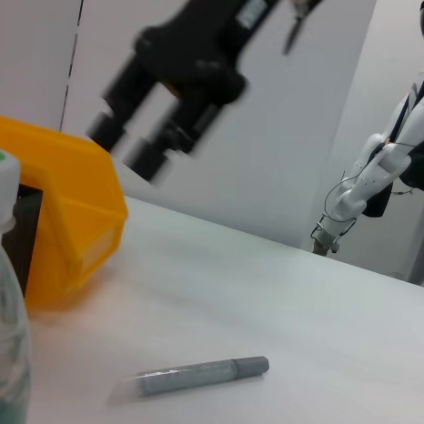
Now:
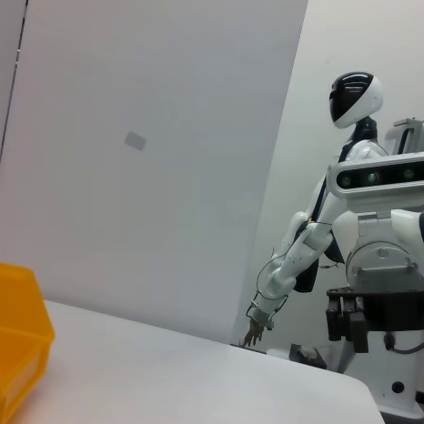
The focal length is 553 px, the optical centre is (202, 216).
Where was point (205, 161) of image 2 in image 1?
[286, 53]
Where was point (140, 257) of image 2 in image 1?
[212, 156]
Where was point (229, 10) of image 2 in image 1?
out of view
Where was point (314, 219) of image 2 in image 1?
[392, 140]
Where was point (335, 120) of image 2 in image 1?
out of view
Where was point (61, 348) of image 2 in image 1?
[133, 235]
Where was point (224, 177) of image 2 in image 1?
[306, 72]
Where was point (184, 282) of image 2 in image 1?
[256, 183]
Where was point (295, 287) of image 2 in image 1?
[364, 211]
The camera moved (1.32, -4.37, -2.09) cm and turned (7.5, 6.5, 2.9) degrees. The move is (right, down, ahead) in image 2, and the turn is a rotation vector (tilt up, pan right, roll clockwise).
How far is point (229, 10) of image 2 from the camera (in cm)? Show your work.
Match in image 1: out of view, so can't triangulate
Depth ≈ 77.9 cm
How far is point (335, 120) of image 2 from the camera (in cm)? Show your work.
Match in image 1: out of view, so can't triangulate
Depth ≈ 216.1 cm
